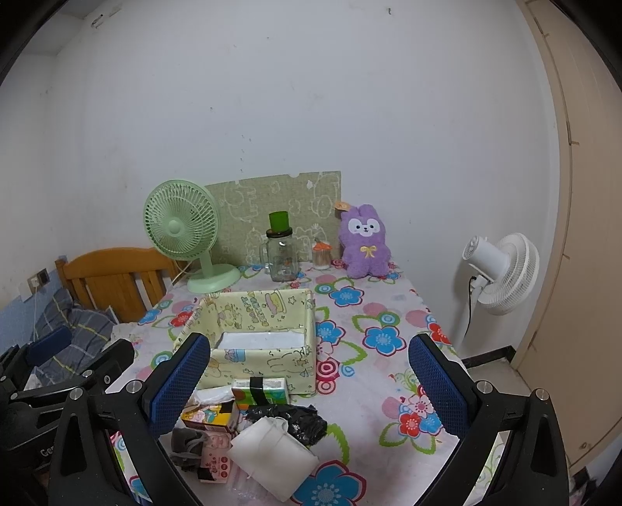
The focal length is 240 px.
On a slide of this picture viewed from its reverse side, which way from the purple plush rabbit is the green tissue pack, left or right?

right

If the purple plush rabbit and the grey drawstring pouch traded places, would the purple plush rabbit end up to the left or right of the grey drawstring pouch?

left

If a loop walks image rows from top to bottom, which of the grey drawstring pouch or the white floor fan does it hit last?

the grey drawstring pouch

With image x growing to the right, if the target is the white floor fan and the gripper is at the grey drawstring pouch, is the error (target x minus gripper x) positive or negative?

positive

If the camera moved only as far as the purple plush rabbit is away, would it still fall short of the green tissue pack?

no

After rotating the image a quarter turn to the left, would the white floor fan sit below or above the green tissue pack?

above

